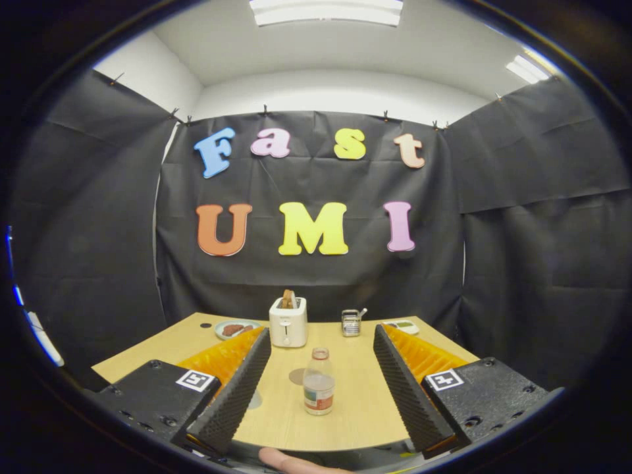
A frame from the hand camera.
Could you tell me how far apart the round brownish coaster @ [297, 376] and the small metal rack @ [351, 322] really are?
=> Around 34.4 centimeters, point to point.
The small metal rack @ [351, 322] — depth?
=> Around 76.4 centimeters.
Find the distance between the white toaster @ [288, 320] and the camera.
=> The camera is 66.0 centimeters from the white toaster @ [288, 320].
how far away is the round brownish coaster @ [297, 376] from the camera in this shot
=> Approximately 48.5 centimeters.
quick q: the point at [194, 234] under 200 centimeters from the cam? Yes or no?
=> Yes
